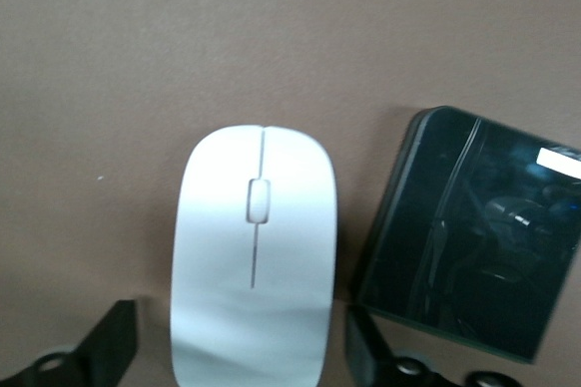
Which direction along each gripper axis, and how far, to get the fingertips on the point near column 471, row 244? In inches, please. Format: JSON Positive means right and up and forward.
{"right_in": 3.5, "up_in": 1.4, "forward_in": -0.7}

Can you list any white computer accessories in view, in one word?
Mouse

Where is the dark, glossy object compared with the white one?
The dark, glossy object is just to the right of the white one.

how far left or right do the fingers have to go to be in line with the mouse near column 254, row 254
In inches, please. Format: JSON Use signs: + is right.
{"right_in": 0.3}

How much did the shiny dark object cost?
I can't tell from the photo what it cost.

